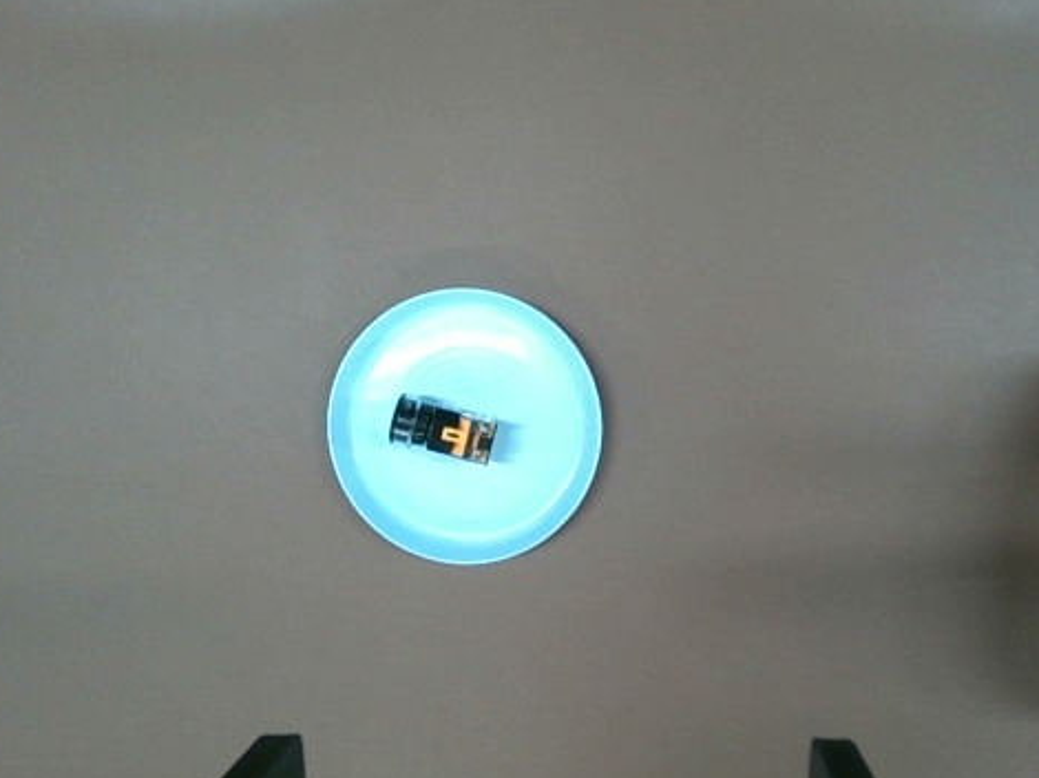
Prompt: To pick up the blue plate at (463,348), how wide is it across? (Unit: cm)
Response: 18.6

